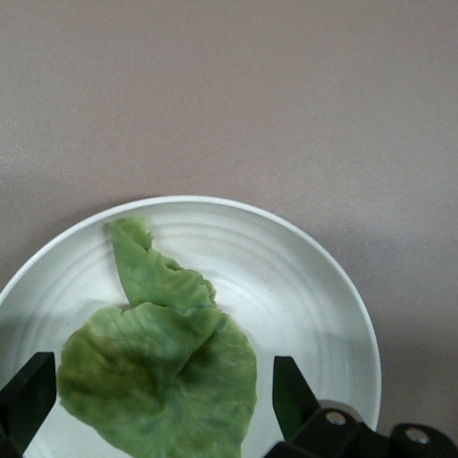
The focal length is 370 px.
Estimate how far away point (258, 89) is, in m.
0.193
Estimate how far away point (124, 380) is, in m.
0.165
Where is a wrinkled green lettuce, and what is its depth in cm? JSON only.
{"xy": [158, 374], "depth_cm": 17.0}
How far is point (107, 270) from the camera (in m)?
0.179
